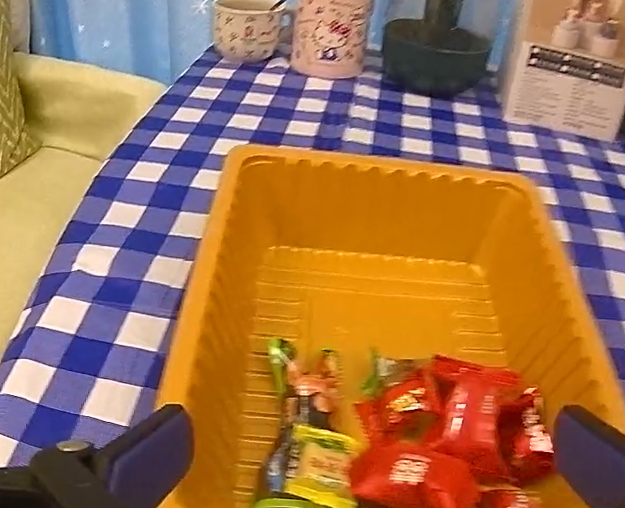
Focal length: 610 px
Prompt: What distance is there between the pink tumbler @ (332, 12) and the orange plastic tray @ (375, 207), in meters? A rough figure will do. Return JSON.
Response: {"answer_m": 0.32}

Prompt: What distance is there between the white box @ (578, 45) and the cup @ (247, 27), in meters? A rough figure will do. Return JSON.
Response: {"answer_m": 0.36}

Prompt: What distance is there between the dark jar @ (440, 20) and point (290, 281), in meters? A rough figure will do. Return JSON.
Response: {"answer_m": 0.40}

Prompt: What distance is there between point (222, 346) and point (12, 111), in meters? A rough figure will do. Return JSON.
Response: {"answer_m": 0.99}

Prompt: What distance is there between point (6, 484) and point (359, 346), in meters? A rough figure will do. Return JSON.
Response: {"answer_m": 0.29}

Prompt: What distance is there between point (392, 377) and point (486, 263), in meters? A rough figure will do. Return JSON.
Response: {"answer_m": 0.14}

